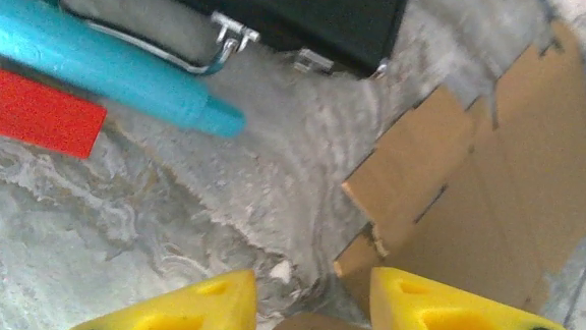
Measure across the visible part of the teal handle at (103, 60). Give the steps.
Physical size ≈ 3.0 cm
Edge pixels: (89, 89), (114, 38)
Apparent size = sqrt((114 - 89)^2 + (89 - 38)^2) = 57 px
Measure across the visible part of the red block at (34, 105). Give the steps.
Physical size ≈ 2.9 cm
Edge pixels: (22, 139), (42, 85)
Apparent size = sqrt((42 - 22)^2 + (139 - 85)^2) = 58 px
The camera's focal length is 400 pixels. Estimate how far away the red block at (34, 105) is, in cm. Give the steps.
Distance from the camera = focal length * physical size / apparent size = 400 * 2.9 / 58 = 20.0 cm
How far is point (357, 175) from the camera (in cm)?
35.5
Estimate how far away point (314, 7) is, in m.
0.235
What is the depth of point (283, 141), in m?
0.311
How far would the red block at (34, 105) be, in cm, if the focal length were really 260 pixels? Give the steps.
Distance from the camera = focal length * physical size / apparent size = 260 * 2.9 / 58 = 13.0 cm
